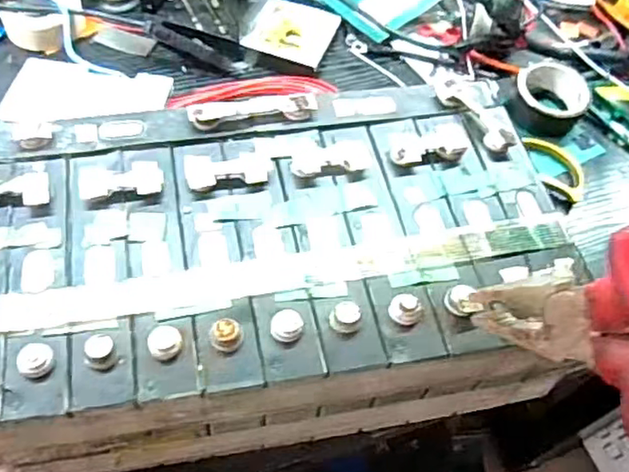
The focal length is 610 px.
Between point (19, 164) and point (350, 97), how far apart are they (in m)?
0.191

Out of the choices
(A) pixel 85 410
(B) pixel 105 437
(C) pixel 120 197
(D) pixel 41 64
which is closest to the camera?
(A) pixel 85 410

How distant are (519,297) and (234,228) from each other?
14.2 centimetres

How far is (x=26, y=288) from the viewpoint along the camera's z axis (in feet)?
0.922

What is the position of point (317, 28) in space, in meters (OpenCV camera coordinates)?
(0.001, -0.181, 0.555)

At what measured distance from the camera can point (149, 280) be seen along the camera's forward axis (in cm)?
29.2

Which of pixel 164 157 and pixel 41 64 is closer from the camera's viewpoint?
pixel 164 157

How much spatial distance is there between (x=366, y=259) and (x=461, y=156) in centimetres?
9.0

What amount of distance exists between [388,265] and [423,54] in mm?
308

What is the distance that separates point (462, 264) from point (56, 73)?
0.355 m

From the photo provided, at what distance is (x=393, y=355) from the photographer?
0.281m

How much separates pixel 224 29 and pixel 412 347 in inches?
14.34

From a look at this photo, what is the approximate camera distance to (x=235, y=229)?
31.4cm

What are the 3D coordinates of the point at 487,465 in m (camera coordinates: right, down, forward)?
(0.295, 0.399, 1.055)

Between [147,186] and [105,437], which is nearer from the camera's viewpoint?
[105,437]

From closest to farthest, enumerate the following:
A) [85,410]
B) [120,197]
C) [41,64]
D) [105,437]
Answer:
[85,410], [105,437], [120,197], [41,64]

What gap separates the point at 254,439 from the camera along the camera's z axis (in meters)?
0.331

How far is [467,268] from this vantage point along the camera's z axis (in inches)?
12.34

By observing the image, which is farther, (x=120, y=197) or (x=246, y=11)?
(x=246, y=11)

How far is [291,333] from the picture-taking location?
0.279 metres

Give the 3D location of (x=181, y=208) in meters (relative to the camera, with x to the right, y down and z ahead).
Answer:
(-0.071, -0.013, 0.318)

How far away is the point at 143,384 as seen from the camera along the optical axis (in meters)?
0.259

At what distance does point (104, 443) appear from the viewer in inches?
11.16
